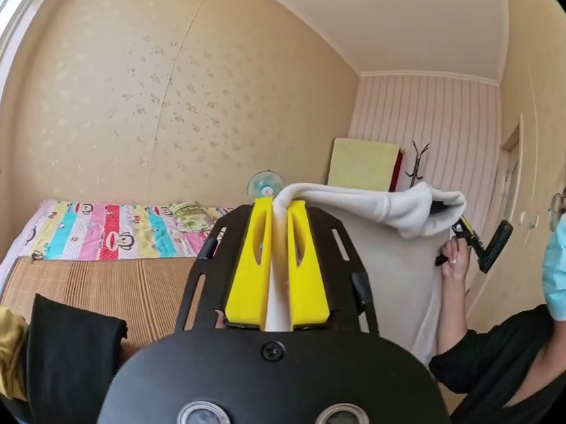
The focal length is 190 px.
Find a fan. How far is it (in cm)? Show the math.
Location: (266, 182)
Endpoints: (247, 188), (282, 180)
Apparent size = √((282 − 247)² + (188 − 180)²) = 36 px
Physical size ≈ 39.3 cm
Depth = focal length × physical size / apparent size = 190 × 39.3 / 36 = 207.4 cm
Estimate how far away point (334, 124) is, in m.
3.10
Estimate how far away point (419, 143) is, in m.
2.57
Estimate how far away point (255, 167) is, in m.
2.37
